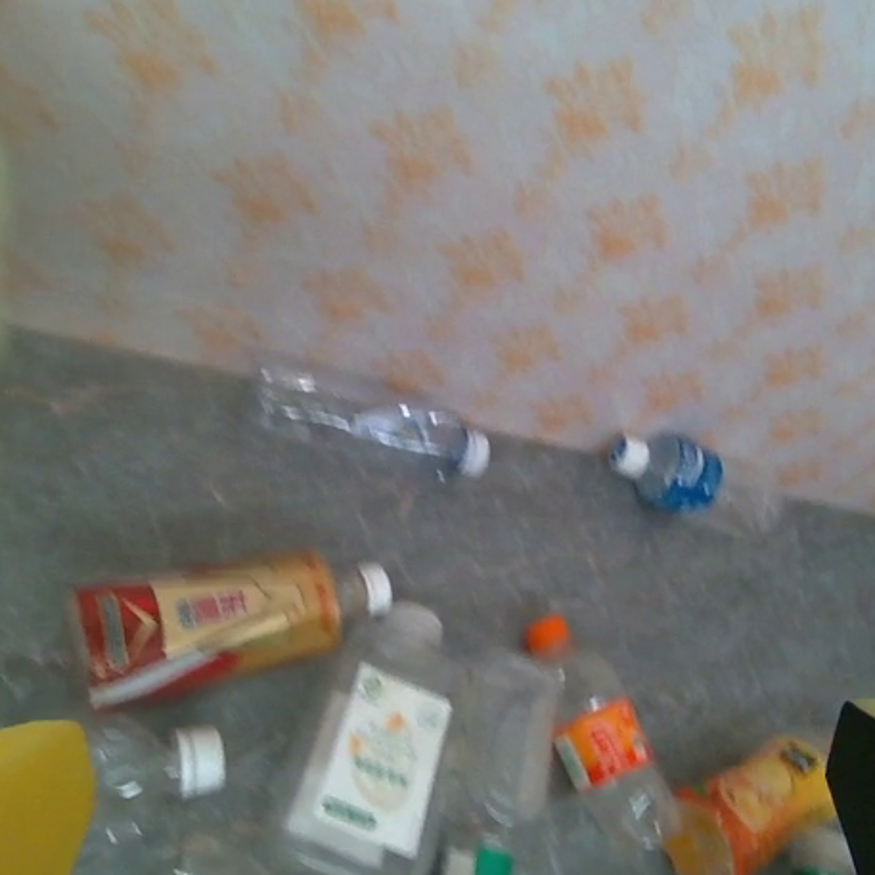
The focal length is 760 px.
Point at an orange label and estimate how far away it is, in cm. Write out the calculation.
Pixel: (604, 745)
Edge pixels: (564, 762), (641, 728)
Apparent span = √((641 - 564)² + (762 - 728)²) = 84 px
Physical span ≈ 5.5 cm
Distance from the camera = focal length · physical span / apparent span = 760 · 5.5 / 84 = 49.8 cm
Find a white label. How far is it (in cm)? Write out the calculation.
Pixel: (374, 795)
Edge pixels: (362, 839), (411, 685)
Apparent span = √((411 - 362)² + (839 - 685)²) = 162 px
Physical span ≈ 8.5 cm
Distance from the camera = focal length · physical span / apparent span = 760 · 8.5 / 162 = 39.9 cm
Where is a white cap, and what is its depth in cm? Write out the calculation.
Pixel: (200, 745)
Edge pixels: (198, 726), (204, 793)
Apparent span = √((204 - 198)² + (793 - 726)²) = 67 px
Physical span ≈ 3.3 cm
Distance from the camera = focal length · physical span / apparent span = 760 · 3.3 / 67 = 37.4 cm
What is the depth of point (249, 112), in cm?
39.3
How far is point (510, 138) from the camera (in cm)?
41.5
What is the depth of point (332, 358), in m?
0.563
